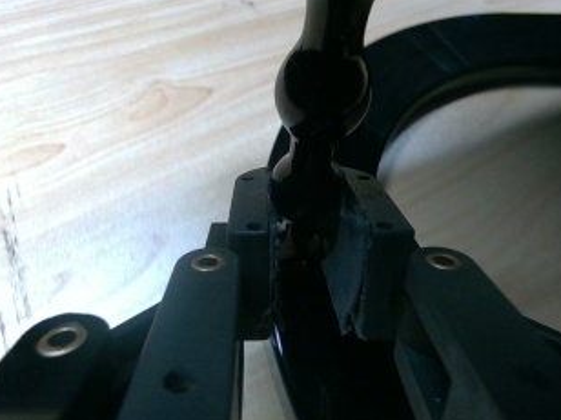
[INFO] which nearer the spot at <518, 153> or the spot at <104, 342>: the spot at <104, 342>
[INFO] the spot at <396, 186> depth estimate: 155mm
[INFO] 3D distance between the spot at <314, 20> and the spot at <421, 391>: 72mm
